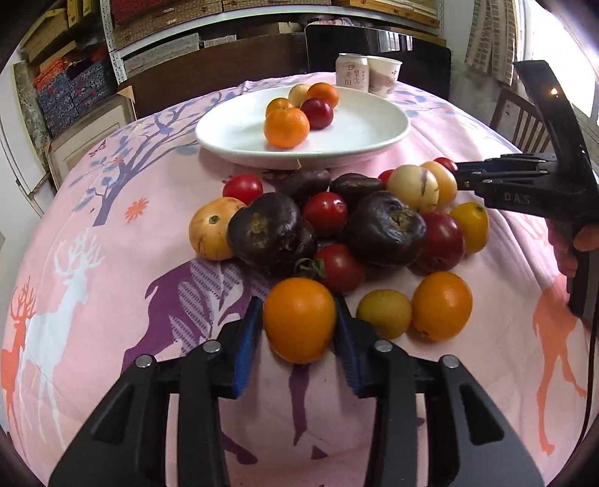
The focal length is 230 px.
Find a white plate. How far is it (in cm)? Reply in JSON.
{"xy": [367, 124], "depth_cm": 26.5}
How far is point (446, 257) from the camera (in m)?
0.115
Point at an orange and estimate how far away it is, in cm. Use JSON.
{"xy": [300, 313], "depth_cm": 9.5}
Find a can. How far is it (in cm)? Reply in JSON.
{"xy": [350, 66], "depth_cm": 31.4}
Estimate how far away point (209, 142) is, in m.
0.189
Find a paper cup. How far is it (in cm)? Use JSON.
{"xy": [383, 70], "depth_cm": 31.7}
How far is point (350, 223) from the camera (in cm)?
11.3
